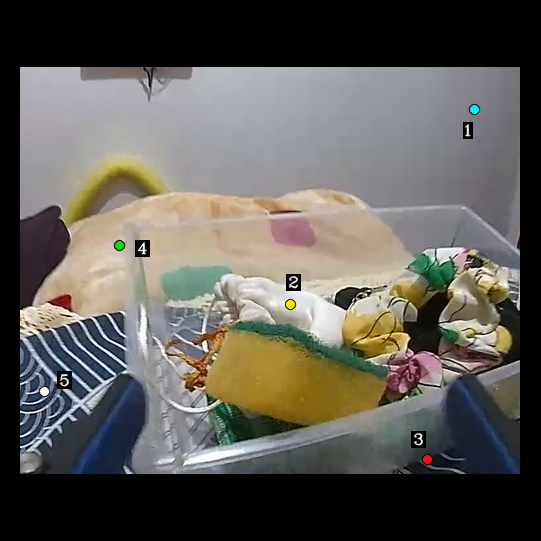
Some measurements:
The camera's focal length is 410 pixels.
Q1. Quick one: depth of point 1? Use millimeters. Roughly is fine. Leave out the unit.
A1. 1763

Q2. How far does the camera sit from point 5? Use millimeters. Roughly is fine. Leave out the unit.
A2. 220

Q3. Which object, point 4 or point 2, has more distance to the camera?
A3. point 4

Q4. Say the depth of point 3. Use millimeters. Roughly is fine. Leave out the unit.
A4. 198

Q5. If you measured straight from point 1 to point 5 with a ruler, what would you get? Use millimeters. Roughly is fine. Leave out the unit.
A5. 2127

